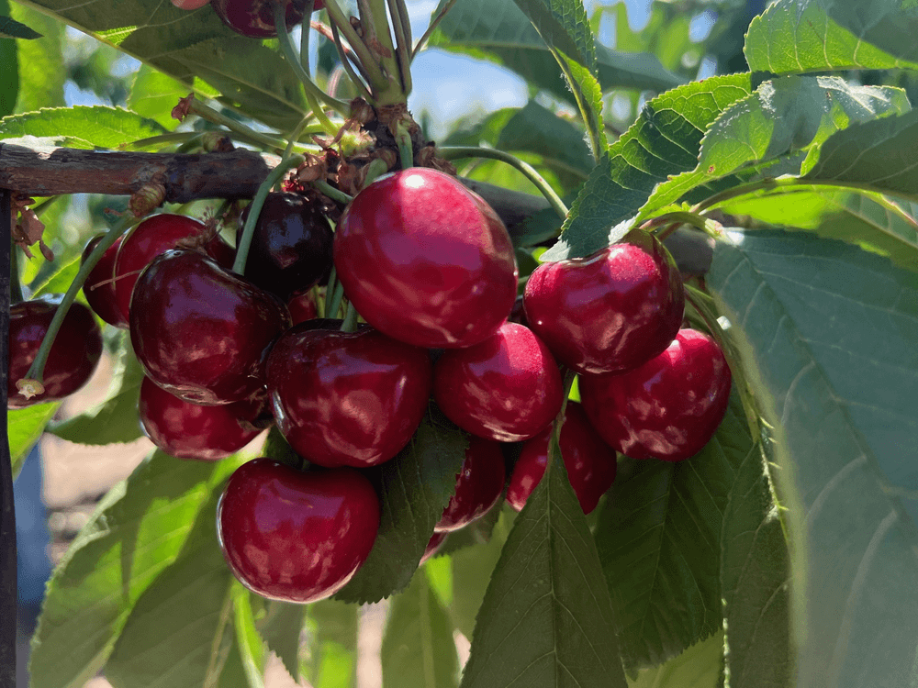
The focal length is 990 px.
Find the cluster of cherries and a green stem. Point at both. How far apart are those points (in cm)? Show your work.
Cluster of cherries: at (383, 360), depth ≈ 14.4 cm
Green stem: at (68, 301), depth ≈ 16.0 cm
Difference across the image ≈ 5.3 cm
Depth difference = 16.0 - 14.4 = 1.6 cm
Distance = √(difference across the image² + depth difference²) = √(5.3² + 1.6²) = 5.5 cm
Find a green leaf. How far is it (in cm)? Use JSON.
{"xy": [670, 545], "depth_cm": 18.0}
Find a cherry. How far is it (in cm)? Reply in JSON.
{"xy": [426, 260], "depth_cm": 13.4}
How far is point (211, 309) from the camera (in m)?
0.146
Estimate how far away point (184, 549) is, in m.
0.212
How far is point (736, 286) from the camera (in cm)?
14.2
